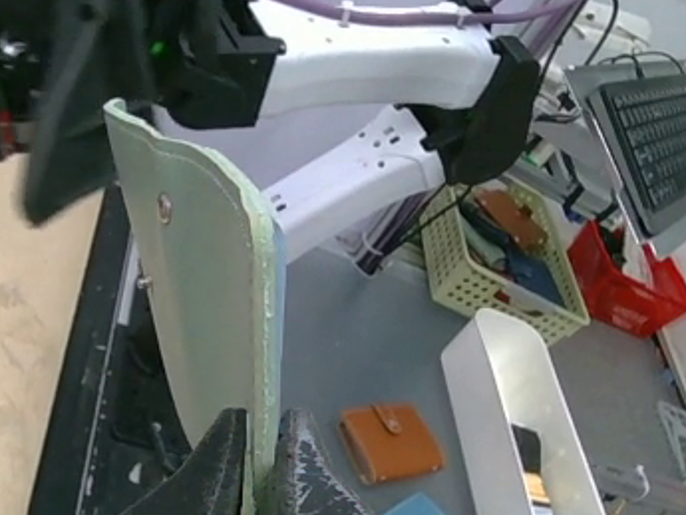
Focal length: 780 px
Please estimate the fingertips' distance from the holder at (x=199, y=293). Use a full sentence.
The Euclidean distance from the gripper fingertips to the holder at (x=199, y=293) is 3.1 cm.
